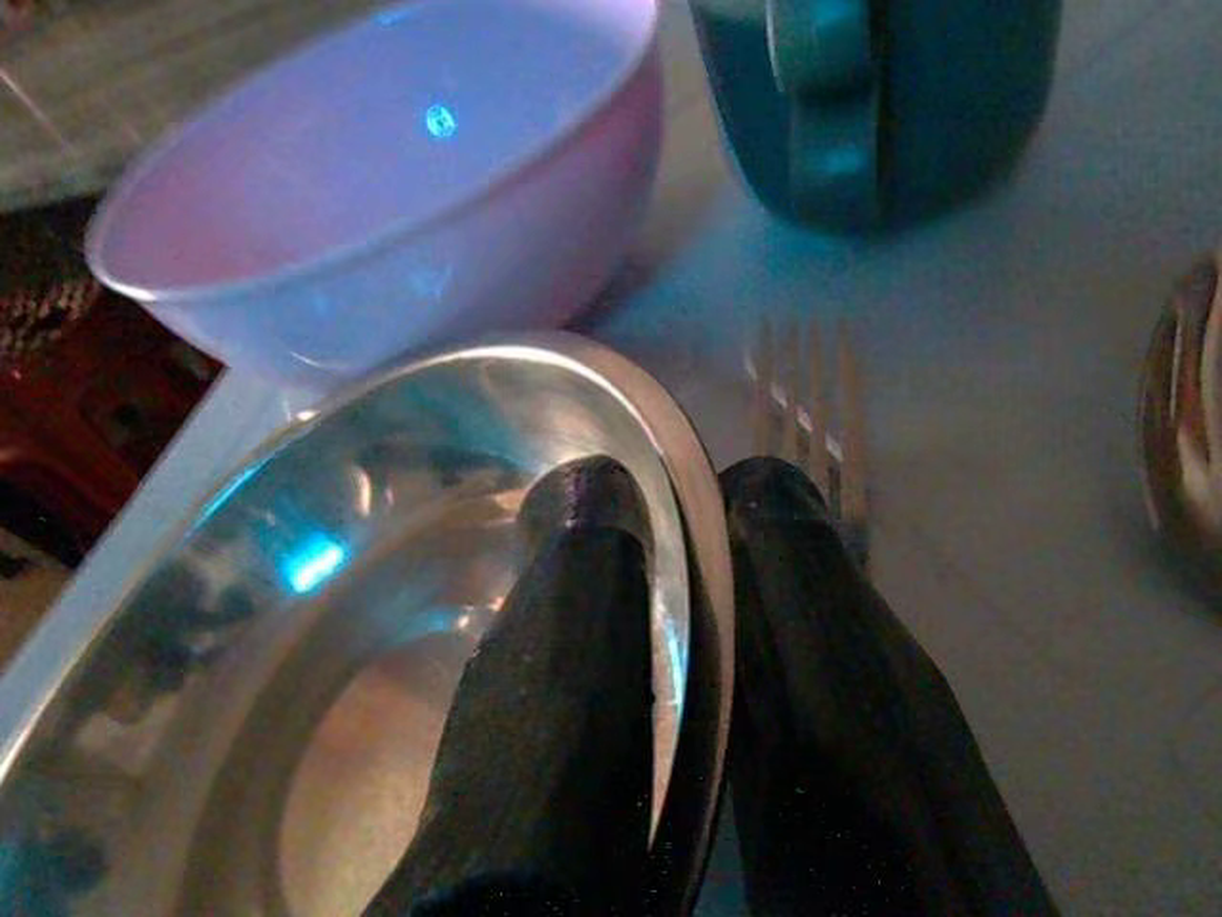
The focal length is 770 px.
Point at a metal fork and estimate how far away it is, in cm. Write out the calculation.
Pixel: (816, 434)
Edges: (753, 446), (863, 440)
Size in the image = √((863 − 753)² + (446 − 440)²) = 110 px
True size ≈ 2.0 cm
Depth = focal length × true size ÷ size in the image = 770 × 2.0 ÷ 110 = 14.0 cm
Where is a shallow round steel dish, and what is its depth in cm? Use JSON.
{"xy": [226, 759], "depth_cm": 14.5}
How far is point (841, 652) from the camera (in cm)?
6.3
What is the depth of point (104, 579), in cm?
18.4
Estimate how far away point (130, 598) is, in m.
0.152
